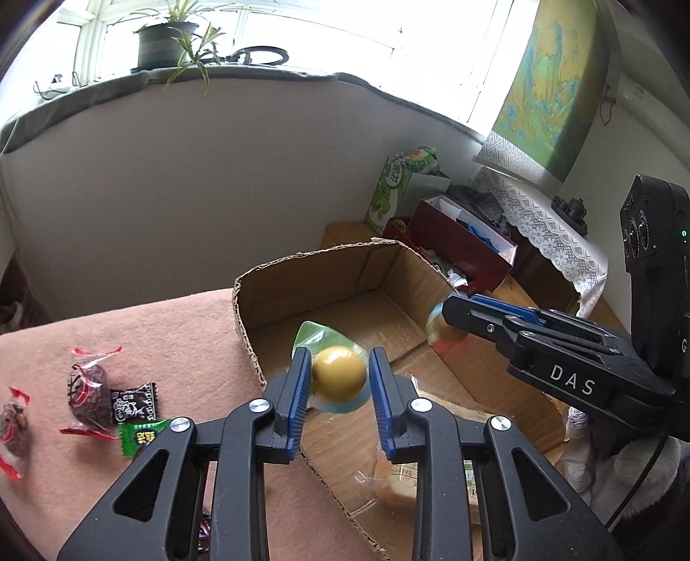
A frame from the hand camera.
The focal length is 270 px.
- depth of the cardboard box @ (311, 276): 0.211 meters
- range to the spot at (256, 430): 0.071 meters
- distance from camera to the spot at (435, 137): 0.744 meters
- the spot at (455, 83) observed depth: 1.368 meters
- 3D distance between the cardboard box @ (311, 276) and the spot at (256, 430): 0.150 meters
